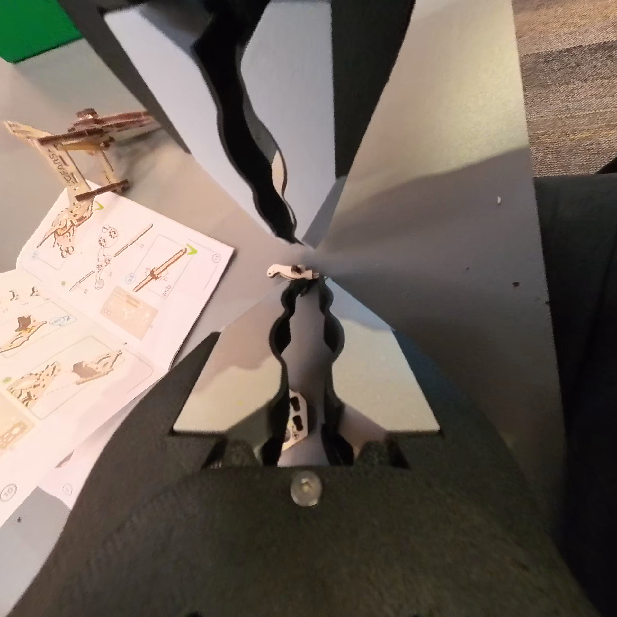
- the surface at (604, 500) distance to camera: 11.1 cm
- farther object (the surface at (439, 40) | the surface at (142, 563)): The surface at (439, 40)
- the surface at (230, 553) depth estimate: 4.1 cm
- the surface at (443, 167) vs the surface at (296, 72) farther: The surface at (443, 167)
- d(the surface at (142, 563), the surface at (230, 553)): 1.3 cm
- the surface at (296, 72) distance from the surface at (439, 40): 18.2 cm
